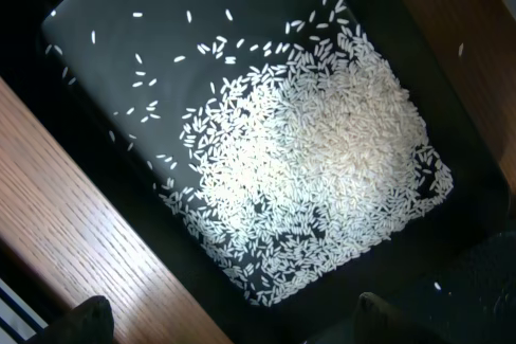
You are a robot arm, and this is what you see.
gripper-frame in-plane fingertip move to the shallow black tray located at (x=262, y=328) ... Right: 2 cm; down: 13 cm.
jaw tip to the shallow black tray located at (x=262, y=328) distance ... 17 cm.
